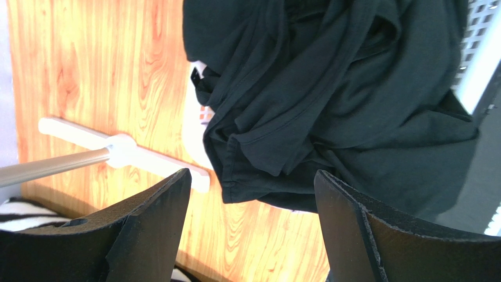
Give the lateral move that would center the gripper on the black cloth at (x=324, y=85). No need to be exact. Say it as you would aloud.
Five centimetres to the right
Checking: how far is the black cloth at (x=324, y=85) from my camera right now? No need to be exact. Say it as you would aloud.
Twenty centimetres
